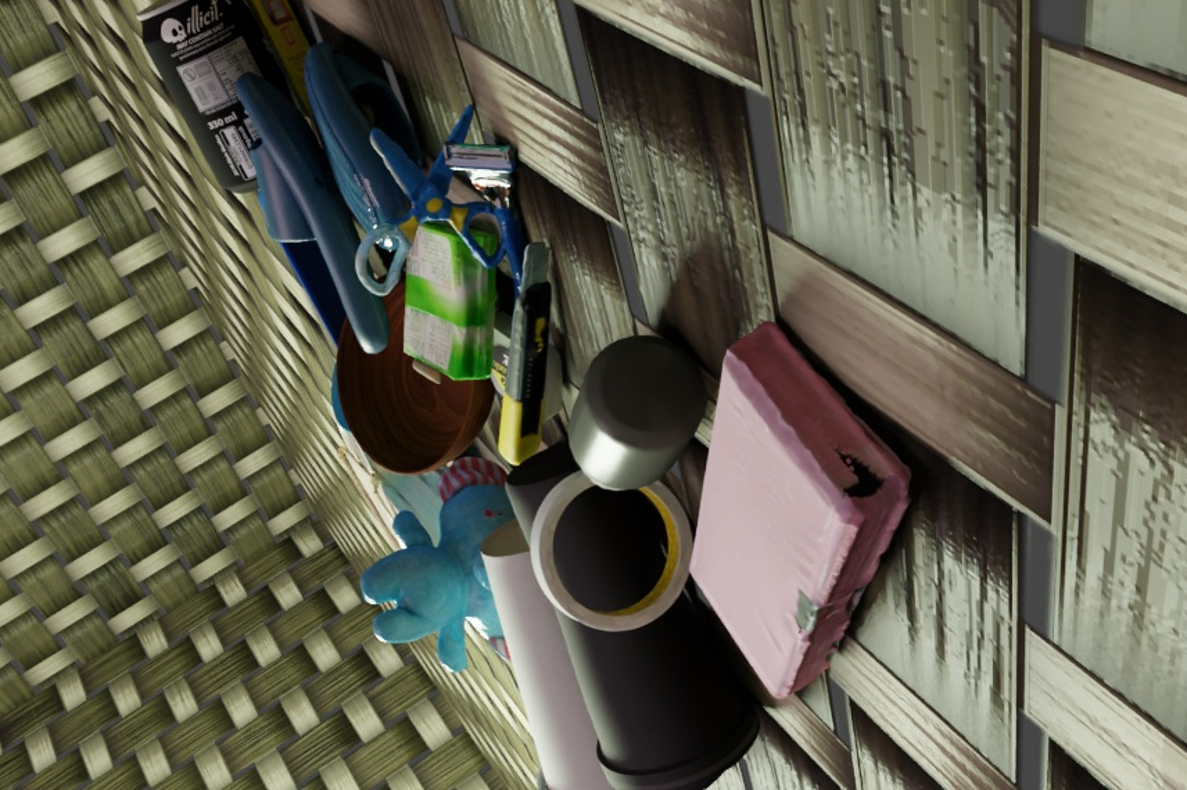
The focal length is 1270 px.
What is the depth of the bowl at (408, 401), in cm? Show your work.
Edges: (345, 324), (461, 454)
Physical span across the view ~ 12.8 cm
Span in pixels = sqrt((461 - 345)**2 + (454 - 324)**2) = 174 px
Distance from the camera = focal length * physical span / span in pixels = 1270 * 12.8 / 174 = 93.4 cm
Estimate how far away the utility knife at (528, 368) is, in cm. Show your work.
Edges: (540, 242), (516, 465)
Physical span across the view ~ 13.5 cm
Span in pixels = sqrt((540 - 516)**2 + (465 - 242)**2) = 224 px
Distance from the camera = focal length * physical span / span in pixels = 1270 * 13.5 / 224 = 76.5 cm
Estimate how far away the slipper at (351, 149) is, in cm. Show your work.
Edges: (330, 45), (394, 225)
Physical span across the view ~ 12.3 cm
Span in pixels = sqrt((394 - 330)**2 + (225 - 45)**2) = 191 px
Distance from the camera = focal length * physical span / span in pixels = 1270 * 12.3 / 191 = 81.8 cm
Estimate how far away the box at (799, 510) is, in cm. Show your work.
Edges: (821, 376), (771, 695)
Physical span across the view ~ 14.8 cm
Span in pixels = sqrt((821 - 771)**2 + (695 - 376)**2) = 323 px
Distance from the camera = focal length * physical span / span in pixels = 1270 * 14.8 / 323 = 58.2 cm
